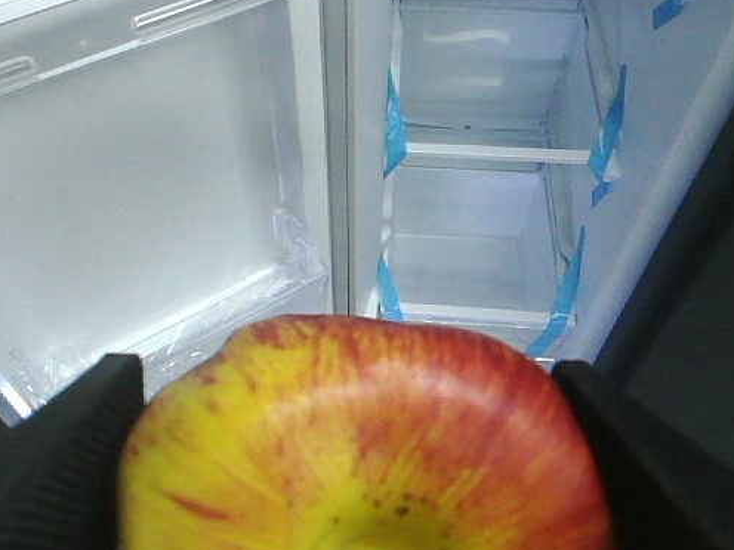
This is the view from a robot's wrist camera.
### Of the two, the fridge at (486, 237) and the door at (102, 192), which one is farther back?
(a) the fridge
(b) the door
(a) the fridge

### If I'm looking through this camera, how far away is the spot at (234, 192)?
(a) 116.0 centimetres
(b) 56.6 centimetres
(b) 56.6 centimetres

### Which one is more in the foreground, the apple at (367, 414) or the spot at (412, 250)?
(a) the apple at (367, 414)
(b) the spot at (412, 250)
(a) the apple at (367, 414)

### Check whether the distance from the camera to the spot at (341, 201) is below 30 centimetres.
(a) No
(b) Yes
(a) No

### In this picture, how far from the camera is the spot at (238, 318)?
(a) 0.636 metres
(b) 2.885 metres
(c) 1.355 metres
(a) 0.636 metres

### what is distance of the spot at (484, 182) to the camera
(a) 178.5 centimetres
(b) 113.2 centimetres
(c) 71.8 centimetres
(b) 113.2 centimetres

